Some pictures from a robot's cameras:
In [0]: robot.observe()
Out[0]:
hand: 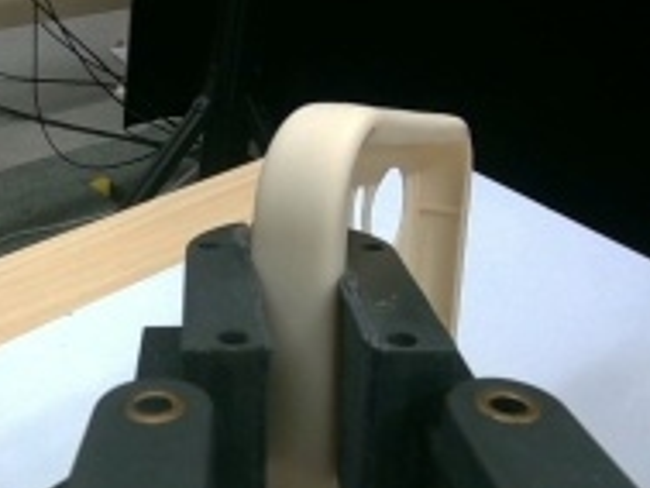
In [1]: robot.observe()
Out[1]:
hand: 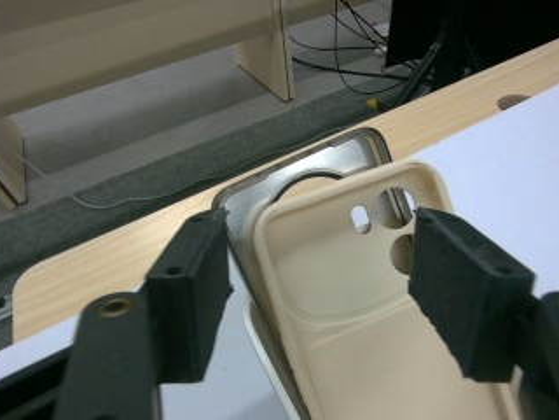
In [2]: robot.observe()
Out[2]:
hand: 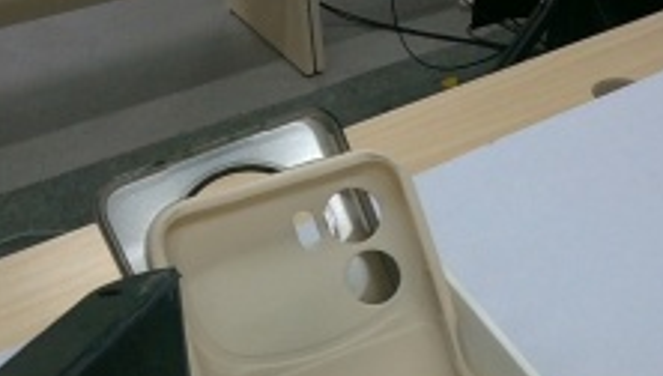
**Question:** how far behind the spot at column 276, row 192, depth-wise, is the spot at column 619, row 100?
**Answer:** around 250 mm

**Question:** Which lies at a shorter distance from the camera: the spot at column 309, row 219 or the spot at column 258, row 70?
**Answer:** the spot at column 309, row 219

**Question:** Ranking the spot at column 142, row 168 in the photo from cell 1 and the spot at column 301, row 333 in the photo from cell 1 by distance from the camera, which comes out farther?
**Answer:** the spot at column 142, row 168 in the photo from cell 1

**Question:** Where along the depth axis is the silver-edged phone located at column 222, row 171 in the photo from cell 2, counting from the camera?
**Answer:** around 206 mm

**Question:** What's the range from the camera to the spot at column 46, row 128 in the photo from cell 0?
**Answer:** around 1950 mm

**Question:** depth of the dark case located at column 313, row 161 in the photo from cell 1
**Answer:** around 158 mm

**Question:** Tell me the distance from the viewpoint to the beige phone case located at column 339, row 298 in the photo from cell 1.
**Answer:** around 157 mm

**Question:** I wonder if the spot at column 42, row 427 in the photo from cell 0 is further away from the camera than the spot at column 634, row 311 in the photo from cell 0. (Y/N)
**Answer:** N

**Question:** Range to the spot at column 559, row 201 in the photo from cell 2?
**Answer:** around 375 mm

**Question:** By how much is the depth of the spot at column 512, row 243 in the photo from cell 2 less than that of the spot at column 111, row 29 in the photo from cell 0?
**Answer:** 1723 mm

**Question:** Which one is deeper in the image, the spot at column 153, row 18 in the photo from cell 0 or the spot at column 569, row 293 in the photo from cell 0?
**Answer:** the spot at column 153, row 18 in the photo from cell 0

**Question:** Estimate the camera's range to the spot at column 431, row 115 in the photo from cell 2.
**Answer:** around 499 mm

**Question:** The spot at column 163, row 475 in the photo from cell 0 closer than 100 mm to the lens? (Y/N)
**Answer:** Y

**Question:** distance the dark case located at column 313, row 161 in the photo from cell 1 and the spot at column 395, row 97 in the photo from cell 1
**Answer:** around 1684 mm

